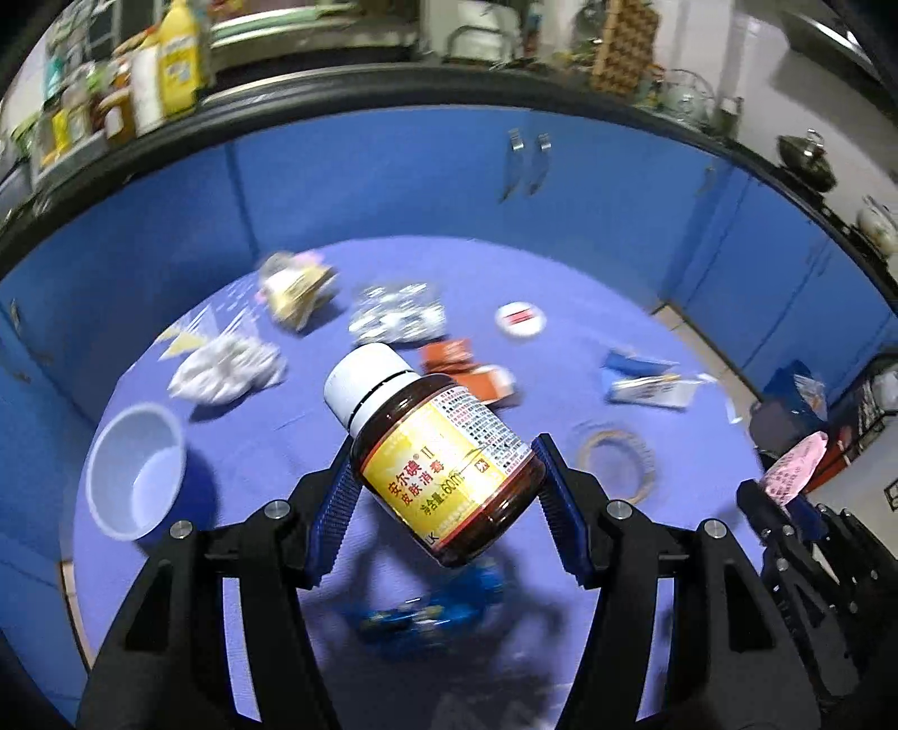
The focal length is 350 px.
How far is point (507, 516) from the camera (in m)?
0.085
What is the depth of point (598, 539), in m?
0.066
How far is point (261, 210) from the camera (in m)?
0.302
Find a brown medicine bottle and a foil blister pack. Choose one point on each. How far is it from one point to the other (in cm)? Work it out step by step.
Brown medicine bottle: at (443, 466), depth ~ 8.8 cm
Foil blister pack: at (395, 320), depth ~ 28.3 cm
Gap in the image plane ~ 7.5 cm
Depth gap = 28.3 - 8.8 = 19.5 cm
Distance = sqrt(gap in the image plane**2 + depth gap**2) = sqrt(7.5**2 + 19.5**2) = 20.9 cm
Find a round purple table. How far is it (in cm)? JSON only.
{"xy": [315, 617], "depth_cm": 14.2}
